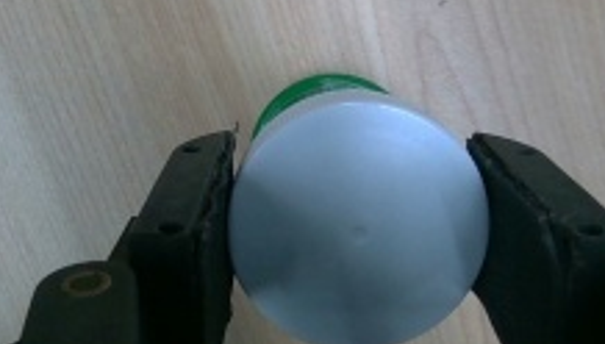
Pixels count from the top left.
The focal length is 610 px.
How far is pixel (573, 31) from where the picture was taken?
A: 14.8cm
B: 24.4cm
A

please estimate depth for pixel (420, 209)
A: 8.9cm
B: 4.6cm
A

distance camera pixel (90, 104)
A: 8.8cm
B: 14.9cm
B

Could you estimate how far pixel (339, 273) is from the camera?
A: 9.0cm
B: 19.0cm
A

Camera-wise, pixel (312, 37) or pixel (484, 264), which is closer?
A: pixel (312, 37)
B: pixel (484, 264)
B

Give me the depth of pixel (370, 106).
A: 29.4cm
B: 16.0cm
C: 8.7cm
C

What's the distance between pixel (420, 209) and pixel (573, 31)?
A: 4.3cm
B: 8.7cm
B

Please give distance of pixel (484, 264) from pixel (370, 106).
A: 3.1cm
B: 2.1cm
A

